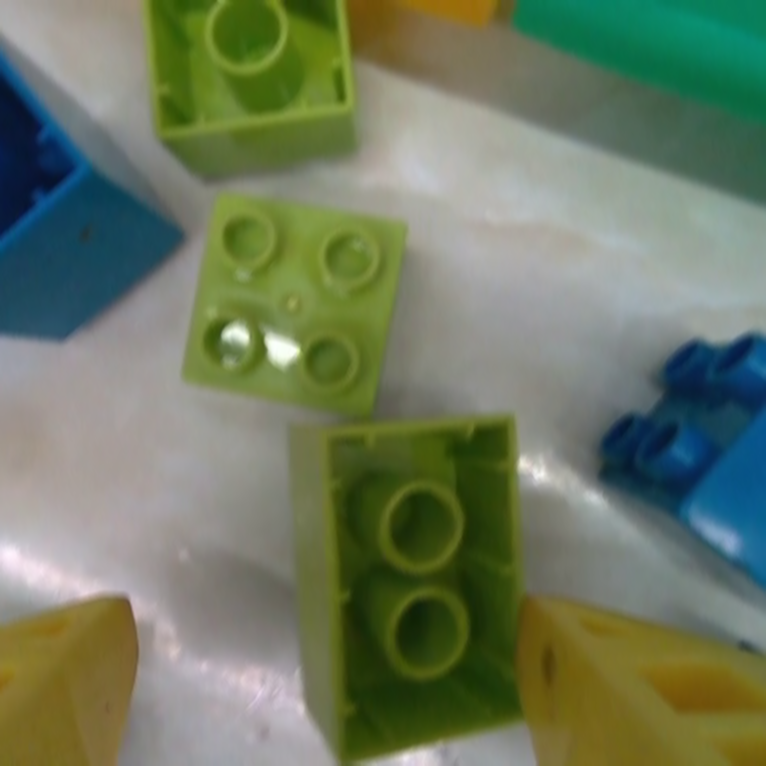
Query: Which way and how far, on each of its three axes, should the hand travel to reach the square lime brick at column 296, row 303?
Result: 5 millimeters to the left, then 41 millimeters up, then 27 millimeters forward
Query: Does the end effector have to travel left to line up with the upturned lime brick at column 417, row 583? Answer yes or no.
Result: No
